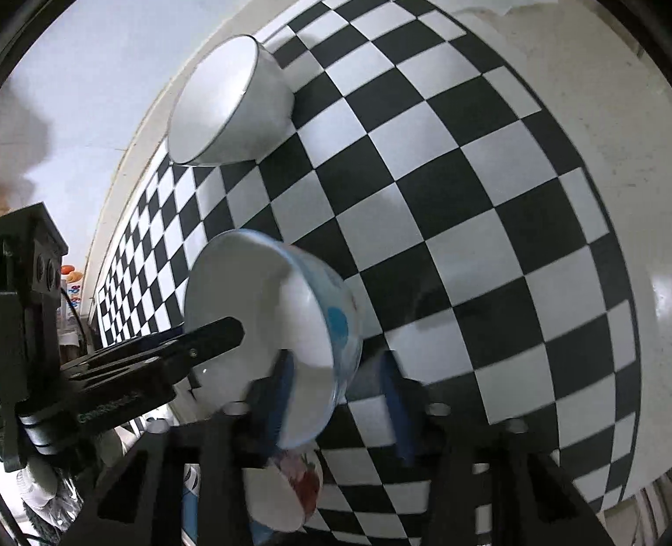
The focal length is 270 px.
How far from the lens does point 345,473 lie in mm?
162

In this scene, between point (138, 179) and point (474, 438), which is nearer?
point (474, 438)

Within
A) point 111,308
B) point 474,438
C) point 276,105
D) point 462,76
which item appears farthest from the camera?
point 111,308

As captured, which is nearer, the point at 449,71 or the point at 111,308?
the point at 449,71

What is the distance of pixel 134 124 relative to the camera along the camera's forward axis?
0.773 ft

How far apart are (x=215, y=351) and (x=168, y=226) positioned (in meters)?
0.19

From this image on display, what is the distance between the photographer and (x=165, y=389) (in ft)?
0.31

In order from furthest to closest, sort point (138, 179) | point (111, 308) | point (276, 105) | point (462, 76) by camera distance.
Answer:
point (111, 308) > point (138, 179) > point (276, 105) > point (462, 76)

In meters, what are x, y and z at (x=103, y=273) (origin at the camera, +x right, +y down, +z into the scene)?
(-0.547, -0.008, 0.459)

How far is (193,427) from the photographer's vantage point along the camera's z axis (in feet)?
0.23

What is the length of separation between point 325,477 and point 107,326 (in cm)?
62.6

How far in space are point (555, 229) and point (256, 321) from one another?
19.2 cm

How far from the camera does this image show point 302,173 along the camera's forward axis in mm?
166

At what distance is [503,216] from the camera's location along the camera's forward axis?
0.11m

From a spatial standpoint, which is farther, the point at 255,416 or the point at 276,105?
the point at 276,105

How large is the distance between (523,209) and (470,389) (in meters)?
0.10

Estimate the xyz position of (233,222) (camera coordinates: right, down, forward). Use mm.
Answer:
(-82, -41, 202)

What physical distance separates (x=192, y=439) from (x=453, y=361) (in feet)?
0.41

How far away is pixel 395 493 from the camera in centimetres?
14.1

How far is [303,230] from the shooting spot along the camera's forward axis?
167 millimetres

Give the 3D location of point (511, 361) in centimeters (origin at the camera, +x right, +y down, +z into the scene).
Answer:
(8.9, 4.4, 10.9)

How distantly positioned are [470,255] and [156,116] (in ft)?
1.21

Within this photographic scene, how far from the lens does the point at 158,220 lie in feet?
0.89
